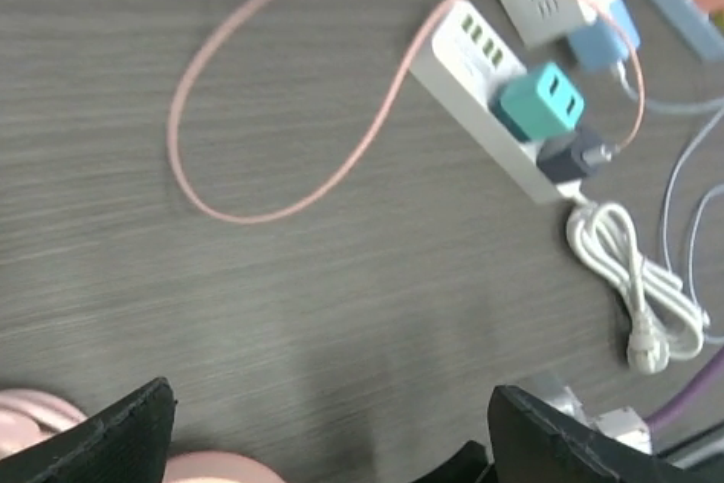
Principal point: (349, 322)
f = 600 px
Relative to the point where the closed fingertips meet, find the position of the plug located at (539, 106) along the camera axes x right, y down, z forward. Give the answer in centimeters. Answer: (12.1, -15.3, 22.1)
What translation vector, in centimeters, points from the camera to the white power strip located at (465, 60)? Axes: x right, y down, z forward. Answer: (7.5, -17.1, 38.9)
